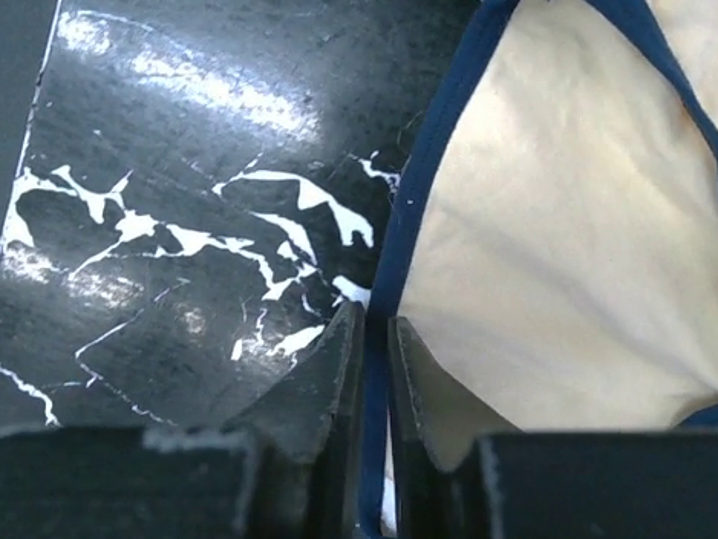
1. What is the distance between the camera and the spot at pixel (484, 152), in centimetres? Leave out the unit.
13
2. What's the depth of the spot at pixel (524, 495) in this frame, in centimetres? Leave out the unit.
4
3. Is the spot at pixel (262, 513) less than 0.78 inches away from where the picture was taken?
no
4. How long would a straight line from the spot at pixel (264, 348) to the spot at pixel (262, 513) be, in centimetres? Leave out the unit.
11
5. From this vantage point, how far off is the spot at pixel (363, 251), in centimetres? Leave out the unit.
15
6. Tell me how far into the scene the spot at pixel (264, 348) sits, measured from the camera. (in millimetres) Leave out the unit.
157
